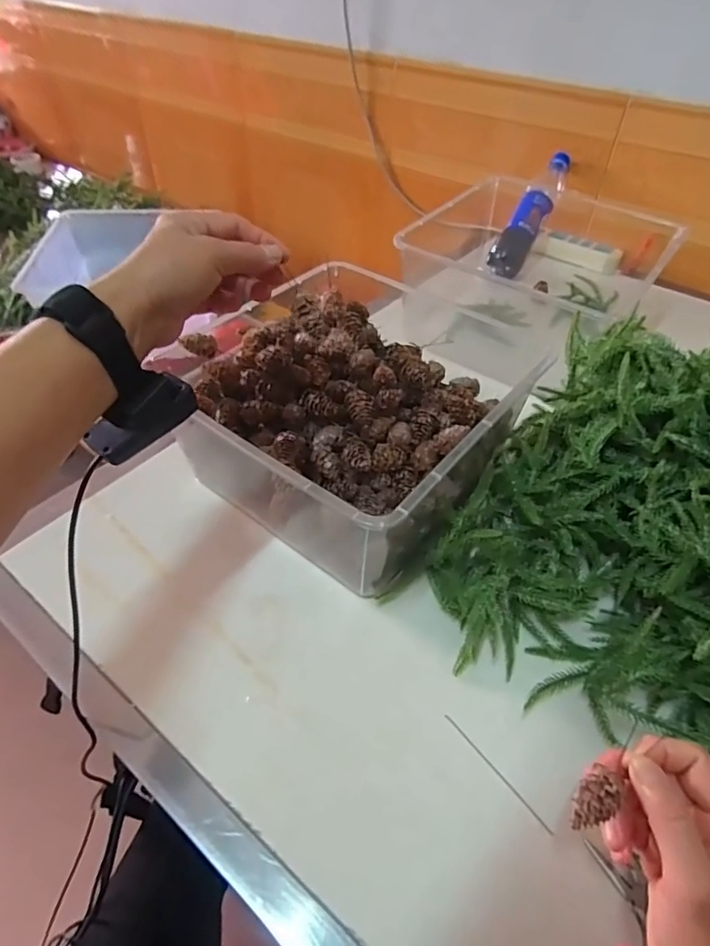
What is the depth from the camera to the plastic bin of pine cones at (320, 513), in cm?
53.0
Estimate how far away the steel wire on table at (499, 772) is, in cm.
38.9
